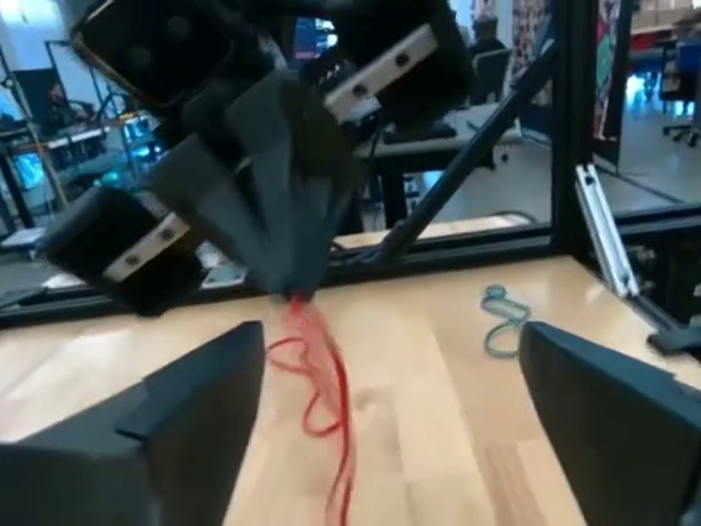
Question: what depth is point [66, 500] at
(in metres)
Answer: 0.044 m

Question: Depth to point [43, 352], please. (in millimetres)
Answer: 518 mm

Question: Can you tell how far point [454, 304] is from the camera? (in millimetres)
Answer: 489 mm

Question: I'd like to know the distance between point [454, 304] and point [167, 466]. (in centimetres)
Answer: 44.7 cm

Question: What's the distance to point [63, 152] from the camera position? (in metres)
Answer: 4.319 m

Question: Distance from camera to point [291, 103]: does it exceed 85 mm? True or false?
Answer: True

